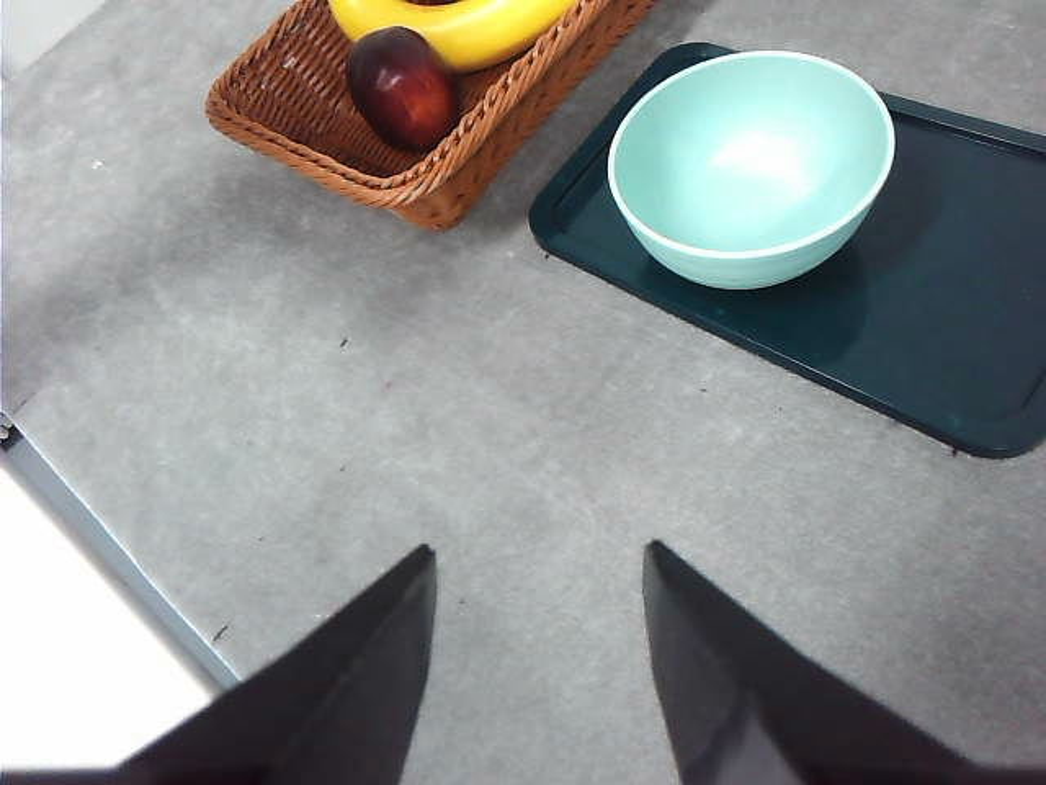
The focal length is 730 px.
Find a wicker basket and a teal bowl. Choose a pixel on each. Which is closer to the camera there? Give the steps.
Wicker basket: pixel (309, 125), depth ≈ 48.0 cm
Teal bowl: pixel (752, 164), depth ≈ 37.3 cm
Depths: 37.3 < 48.0
Closer to the camera: teal bowl
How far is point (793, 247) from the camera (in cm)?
29.1
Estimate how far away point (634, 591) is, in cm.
30.4
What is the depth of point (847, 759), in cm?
6.6
